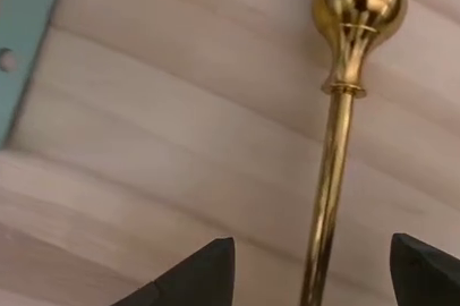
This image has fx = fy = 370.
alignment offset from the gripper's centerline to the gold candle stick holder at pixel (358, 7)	8 mm to the right, 65 mm up
